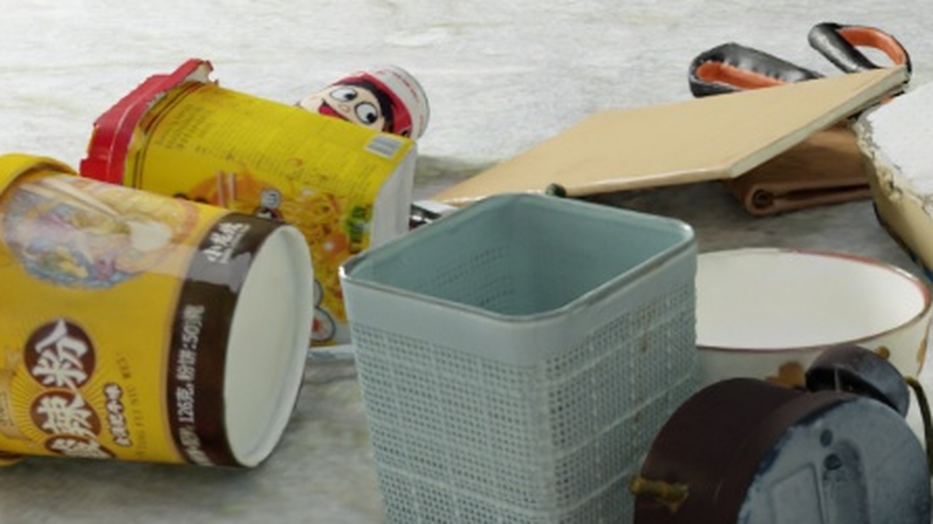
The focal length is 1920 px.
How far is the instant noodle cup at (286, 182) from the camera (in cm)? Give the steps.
Opposite edges: (89, 137), (348, 331)
Actual size ~ 14.2 cm
Size in the image = sqrt((348 - 89)**2 + (331 - 137)**2) = 324 px
Distance = focal length * actual size / size in the image = 1920 * 14.2 / 324 = 84.1 cm
